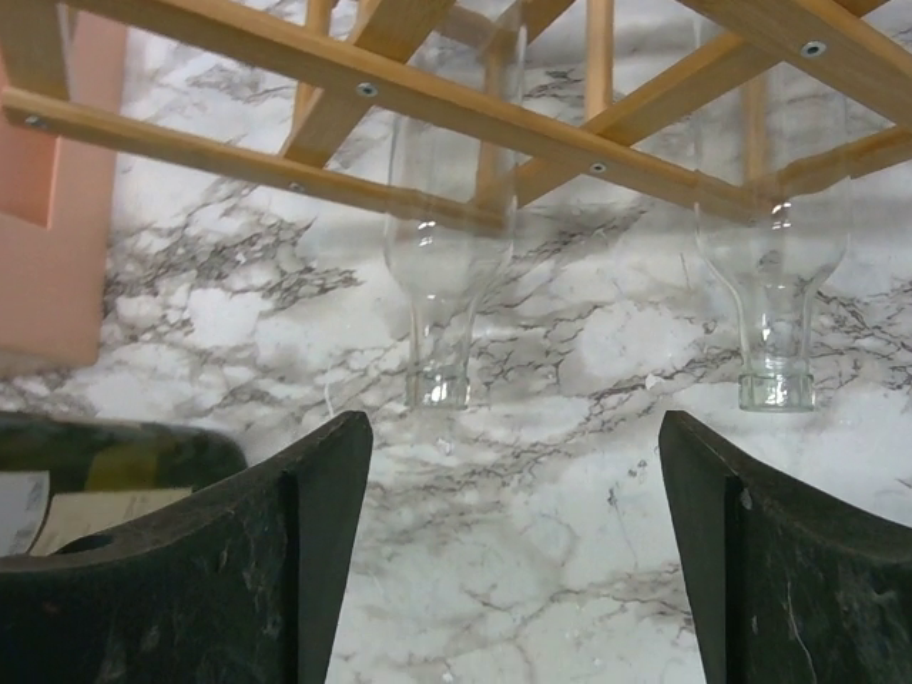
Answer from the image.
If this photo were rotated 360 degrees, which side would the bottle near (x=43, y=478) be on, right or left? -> left
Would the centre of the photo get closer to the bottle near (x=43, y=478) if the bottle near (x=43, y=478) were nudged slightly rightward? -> yes
